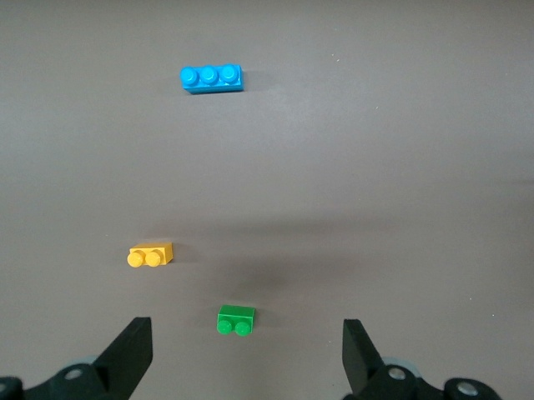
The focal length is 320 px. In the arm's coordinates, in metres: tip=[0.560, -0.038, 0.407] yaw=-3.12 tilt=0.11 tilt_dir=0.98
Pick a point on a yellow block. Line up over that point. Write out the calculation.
Yellow block: at (154, 254)
Where the gripper would land: (277, 197)
Offset right in the image: about -0.208 m
Offset up in the image: about -0.086 m
Image right, in the arm's axes = (cos(yaw), sin(yaw)) = (cos(-3.12), sin(-3.12)) = (-1.000, -0.022)
Image up, in the arm's axes = (-sin(yaw), cos(yaw)) = (0.022, -1.000)
Move = offset right * image right + offset up * image up = -0.208 * (-1.000, -0.022) + (-0.086) * (0.022, -1.000) = (0.206, 0.091) m
New position = tip + move = (0.560, -0.038) + (0.206, 0.091) = (0.766, 0.053) m
Length of the move = sqrt(0.206^2 + 0.091^2) = 0.225 m
Lined up to begin with (within 0.02 m)? 0.225 >= 0.02, so no
